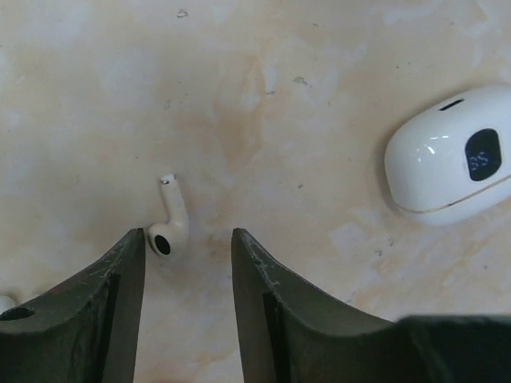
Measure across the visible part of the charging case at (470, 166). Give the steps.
True span ≈ 4.3 cm
Edge pixels: (439, 103), (491, 206)
Apparent span = √((491 − 439)² + (206 − 103)²) = 115 px
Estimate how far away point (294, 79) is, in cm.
13.6
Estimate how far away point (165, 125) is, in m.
0.136
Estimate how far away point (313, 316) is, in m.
0.074
